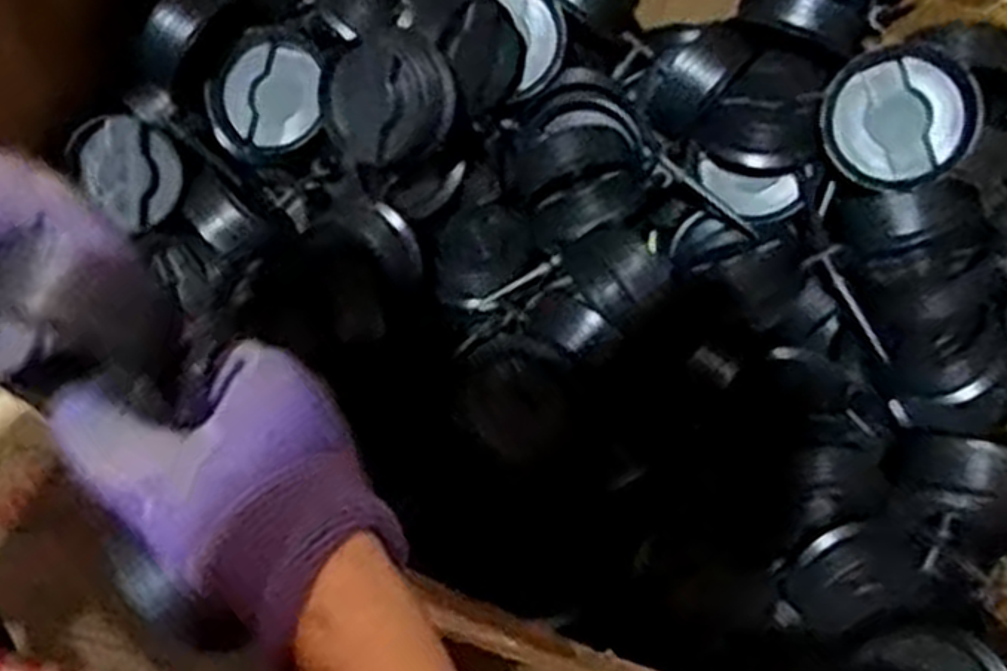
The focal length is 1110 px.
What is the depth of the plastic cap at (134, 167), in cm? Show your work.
Endpoints: (85, 124), (173, 212)
Actual size ≈ 7.3 cm
Size in the image = √((173 − 85)² + (212 − 124)²) = 124 px
Distance from the camera = focal length × actual size ÷ size in the image = 1110 × 7.3 ÷ 124 = 65.3 cm
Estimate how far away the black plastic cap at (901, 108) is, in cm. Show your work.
Endpoints: (820, 117), (983, 117)
Actual size ≈ 8.8 cm
Size in the image = 983 − 820 = 163 px
Distance from the camera = focal length × actual size ÷ size in the image = 1110 × 8.8 ÷ 163 = 59.9 cm
